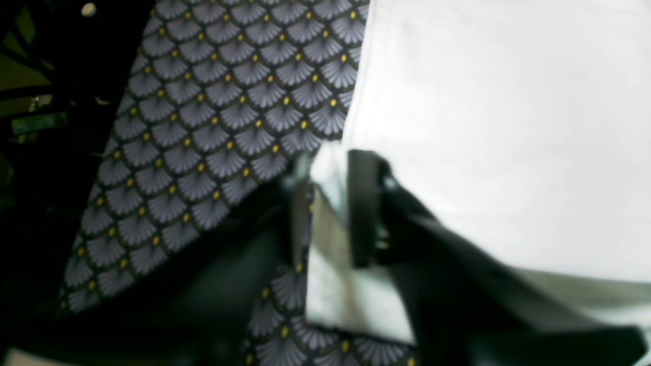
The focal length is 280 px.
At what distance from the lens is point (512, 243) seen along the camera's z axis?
0.163 m

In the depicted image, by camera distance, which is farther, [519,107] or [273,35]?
[273,35]

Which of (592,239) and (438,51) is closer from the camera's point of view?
(592,239)

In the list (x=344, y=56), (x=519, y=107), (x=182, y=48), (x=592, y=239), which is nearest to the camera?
(x=592, y=239)

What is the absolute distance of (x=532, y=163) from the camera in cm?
17.2

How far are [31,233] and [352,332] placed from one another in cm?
107.5

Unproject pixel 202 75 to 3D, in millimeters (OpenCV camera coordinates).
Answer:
(-114, -98, 243)

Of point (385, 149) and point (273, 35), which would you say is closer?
point (385, 149)

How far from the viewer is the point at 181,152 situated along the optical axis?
0.744 feet

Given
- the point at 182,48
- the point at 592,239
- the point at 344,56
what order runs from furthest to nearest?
the point at 182,48
the point at 344,56
the point at 592,239

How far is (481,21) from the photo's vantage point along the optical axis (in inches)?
8.05

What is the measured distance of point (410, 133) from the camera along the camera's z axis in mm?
193

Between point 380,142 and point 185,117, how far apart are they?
0.548 feet

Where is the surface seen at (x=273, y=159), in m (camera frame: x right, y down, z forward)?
(-0.044, -0.020, 0.209)

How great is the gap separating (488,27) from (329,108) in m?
0.131

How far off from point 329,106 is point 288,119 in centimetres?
3.3

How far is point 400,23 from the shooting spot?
0.711 feet

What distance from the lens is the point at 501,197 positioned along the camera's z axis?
0.171 meters

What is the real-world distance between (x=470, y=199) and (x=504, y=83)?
86mm

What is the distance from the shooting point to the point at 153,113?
0.799 ft

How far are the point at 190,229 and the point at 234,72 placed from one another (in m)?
0.136

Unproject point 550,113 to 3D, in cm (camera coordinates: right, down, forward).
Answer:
(14.3, -4.7, 17.8)

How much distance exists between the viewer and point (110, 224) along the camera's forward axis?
222 mm
